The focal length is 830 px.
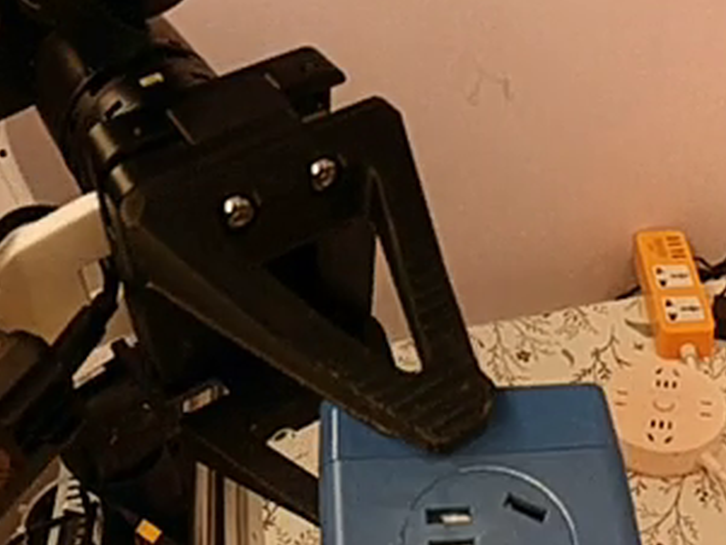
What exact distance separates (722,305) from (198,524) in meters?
0.477

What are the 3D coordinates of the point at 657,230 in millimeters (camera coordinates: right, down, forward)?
(289, -41, 775)

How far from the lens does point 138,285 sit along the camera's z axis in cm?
18.5

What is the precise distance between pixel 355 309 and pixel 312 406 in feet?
0.109

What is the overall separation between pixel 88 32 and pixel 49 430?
115mm

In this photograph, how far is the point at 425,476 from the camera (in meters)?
0.145

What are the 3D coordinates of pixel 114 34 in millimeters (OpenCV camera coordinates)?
(-73, -69, 228)

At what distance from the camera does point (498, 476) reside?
14.5cm

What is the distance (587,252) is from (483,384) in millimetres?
659

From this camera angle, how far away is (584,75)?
683 mm

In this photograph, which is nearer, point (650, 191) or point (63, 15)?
point (63, 15)

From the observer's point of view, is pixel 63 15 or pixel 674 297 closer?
pixel 63 15

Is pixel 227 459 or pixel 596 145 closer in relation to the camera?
pixel 227 459

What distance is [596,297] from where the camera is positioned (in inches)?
32.17

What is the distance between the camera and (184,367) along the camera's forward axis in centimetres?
21.1

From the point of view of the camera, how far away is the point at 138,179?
0.162 m

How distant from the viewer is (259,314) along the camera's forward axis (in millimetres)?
155
